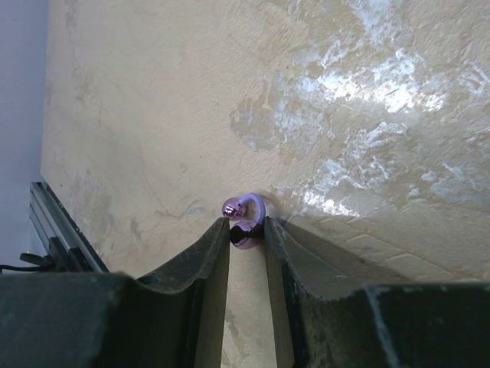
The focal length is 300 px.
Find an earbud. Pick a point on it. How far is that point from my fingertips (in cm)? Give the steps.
Where the fingertips would meet: at (248, 225), depth ~ 14.9 cm
Earbud: at (247, 231), depth ~ 14.4 cm
Ahead = object depth - fingertip depth = 14.4 - 14.9 = -0.5 cm
Right of the fingertips ~ 0.0 cm
Down from the fingertips ~ 0.3 cm
Distance = sqrt(ahead**2 + right**2 + down**2) = sqrt((-0.5)**2 + 0.0**2 + 0.3**2) = 0.6 cm
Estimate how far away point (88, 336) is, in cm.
3.1
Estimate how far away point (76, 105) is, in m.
0.384
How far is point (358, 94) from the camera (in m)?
0.118
